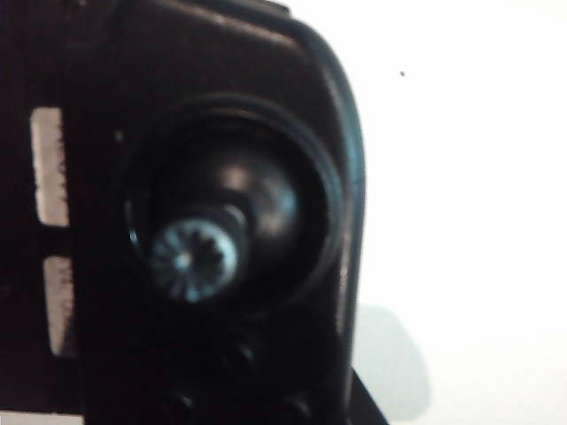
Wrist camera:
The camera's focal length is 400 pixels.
Input: Can you tell me which is farther away, the point at (435, 161) or the point at (330, 361)?
Output: point at (435, 161)
Input: Distance from camera to the point at (96, 213): does it exceed 10 centimeters?
Output: No
Input: Estimate the distance from the camera to the point at (415, 49). In centimetres, please.
Output: 8.8
Input: Depth estimate for the point at (160, 293), please. In centimetres, please.
Output: 6.2
Input: Estimate the camera's range to the point at (175, 308). In centimetres, please.
Output: 6.4
Input: Not the pixel distance, the real one: how far is the point at (175, 308) from the point at (224, 320), in centimetres?
Output: 0.8
